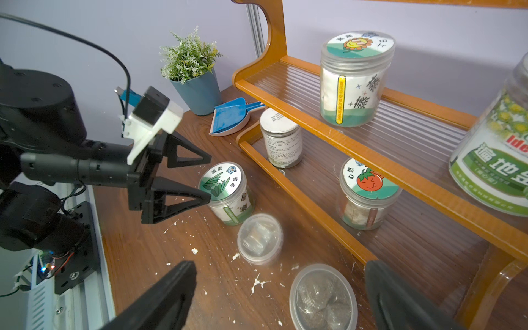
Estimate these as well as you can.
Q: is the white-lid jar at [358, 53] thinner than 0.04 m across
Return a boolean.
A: false
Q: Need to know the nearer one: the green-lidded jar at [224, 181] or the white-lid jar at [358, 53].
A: the white-lid jar
